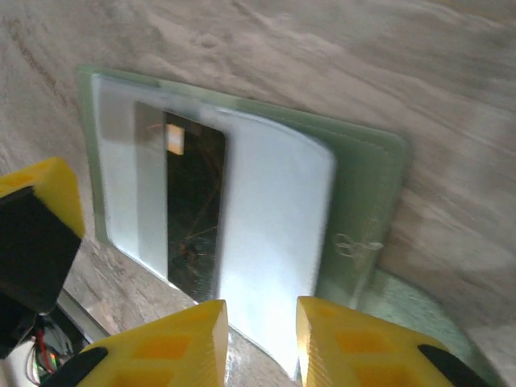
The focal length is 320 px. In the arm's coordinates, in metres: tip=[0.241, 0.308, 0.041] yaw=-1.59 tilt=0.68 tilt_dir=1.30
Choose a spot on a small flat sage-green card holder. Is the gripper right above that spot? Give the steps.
Small flat sage-green card holder: at (364, 173)
Spot straight below the gripper: (303, 278)
Offset right in the picture: about 0.016 m
Offset up in the picture: about 0.039 m
Picture right, in the arm's axes = (cos(yaw), sin(yaw)) = (cos(-1.59), sin(-1.59)) = (-0.019, -1.000)
Picture up, in the arm's axes = (-sin(yaw), cos(yaw)) = (1.000, -0.019)
Move = offset right * picture right + offset up * picture up = 0.016 * (-0.019, -1.000) + 0.039 * (1.000, -0.019) = (0.039, -0.017) m
Target = tip + move = (0.241, 0.308) + (0.039, -0.017) = (0.280, 0.291) m
Length of the move = sqrt(0.039^2 + (-0.017)^2) = 0.043 m
Lined up (within 0.02 m)? 0.043 >= 0.02, so no
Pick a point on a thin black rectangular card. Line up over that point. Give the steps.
Thin black rectangular card: at (195, 206)
Spot straight below the gripper: (303, 278)
Offset right in the picture: about -0.052 m
Offset up in the picture: about 0.018 m
Picture right, in the arm's axes = (cos(yaw), sin(yaw)) = (cos(-1.59), sin(-1.59)) = (-0.019, -1.000)
Picture up, in the arm's axes = (-sin(yaw), cos(yaw)) = (1.000, -0.019)
Move = offset right * picture right + offset up * picture up = -0.052 * (-0.019, -1.000) + 0.018 * (1.000, -0.019) = (0.019, 0.052) m
Target = tip + move = (0.241, 0.308) + (0.019, 0.052) = (0.260, 0.360) m
Length of the move = sqrt(0.019^2 + 0.052^2) = 0.055 m
Lined up before the move (within 0.02 m)? 0.055 >= 0.02, so no
